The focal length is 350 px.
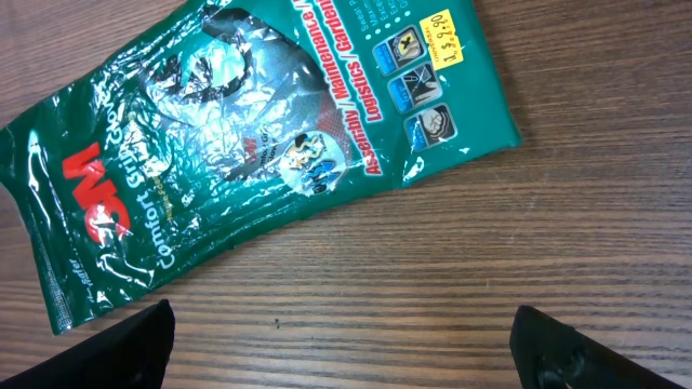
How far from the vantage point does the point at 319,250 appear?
178 mm

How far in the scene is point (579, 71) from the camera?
5.53 inches

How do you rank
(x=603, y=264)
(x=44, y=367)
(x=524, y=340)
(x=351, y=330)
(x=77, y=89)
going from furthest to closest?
(x=77, y=89) → (x=351, y=330) → (x=603, y=264) → (x=524, y=340) → (x=44, y=367)

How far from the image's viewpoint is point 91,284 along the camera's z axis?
0.211 metres

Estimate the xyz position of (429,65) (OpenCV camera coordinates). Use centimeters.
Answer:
(3.5, -5.2, 14.0)

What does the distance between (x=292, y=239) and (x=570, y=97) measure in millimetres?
141

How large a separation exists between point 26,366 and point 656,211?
0.386 m

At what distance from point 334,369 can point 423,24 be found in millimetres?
166

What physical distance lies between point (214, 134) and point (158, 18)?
3.42 inches

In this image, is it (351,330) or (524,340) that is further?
(351,330)

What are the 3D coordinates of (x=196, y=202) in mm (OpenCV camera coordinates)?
(-77, 5, 185)

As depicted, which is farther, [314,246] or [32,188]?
[32,188]

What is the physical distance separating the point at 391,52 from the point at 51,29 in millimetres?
235

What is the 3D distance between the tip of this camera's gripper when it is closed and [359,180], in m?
0.073

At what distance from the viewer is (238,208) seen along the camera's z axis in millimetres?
178

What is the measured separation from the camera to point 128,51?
195mm

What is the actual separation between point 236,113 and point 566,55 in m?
0.148

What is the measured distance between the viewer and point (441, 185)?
15.9cm

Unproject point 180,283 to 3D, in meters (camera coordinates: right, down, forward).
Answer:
(-0.096, 0.053, 0.206)

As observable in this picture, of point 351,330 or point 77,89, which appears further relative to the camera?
point 77,89

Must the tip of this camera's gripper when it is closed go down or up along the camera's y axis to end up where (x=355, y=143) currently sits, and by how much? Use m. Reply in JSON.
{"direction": "up", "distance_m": 0.057}

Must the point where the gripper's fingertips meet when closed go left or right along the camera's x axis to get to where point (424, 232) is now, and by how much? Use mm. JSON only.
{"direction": "right", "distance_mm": 38}

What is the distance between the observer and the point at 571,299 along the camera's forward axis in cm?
14.5

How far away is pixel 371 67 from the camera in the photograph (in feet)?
0.483

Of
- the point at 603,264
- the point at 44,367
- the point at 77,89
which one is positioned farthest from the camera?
the point at 77,89

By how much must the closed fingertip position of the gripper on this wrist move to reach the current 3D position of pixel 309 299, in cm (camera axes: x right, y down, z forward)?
(-1.7, 2.0, 8.6)

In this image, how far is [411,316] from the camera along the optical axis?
16.5cm
